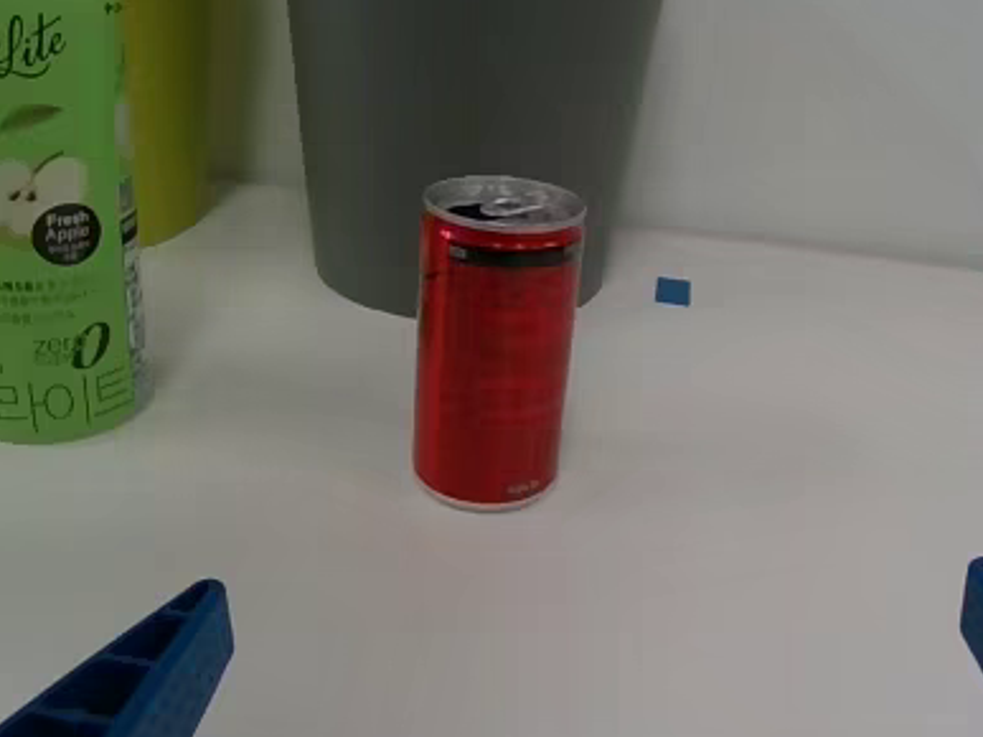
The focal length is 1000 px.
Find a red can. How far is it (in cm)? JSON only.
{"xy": [499, 283], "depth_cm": 31.0}
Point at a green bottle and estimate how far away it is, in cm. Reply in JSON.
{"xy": [67, 283], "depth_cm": 33.1}
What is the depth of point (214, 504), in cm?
33.1
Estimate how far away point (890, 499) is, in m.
0.381
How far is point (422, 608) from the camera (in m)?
0.296
